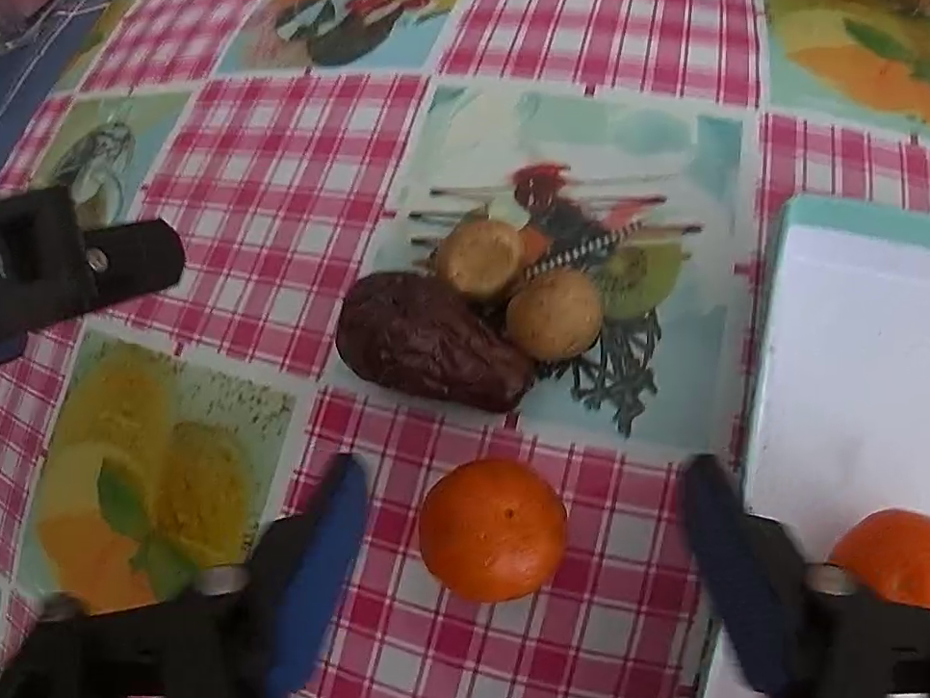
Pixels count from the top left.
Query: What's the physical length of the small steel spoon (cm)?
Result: small steel spoon not found
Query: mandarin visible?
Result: yes
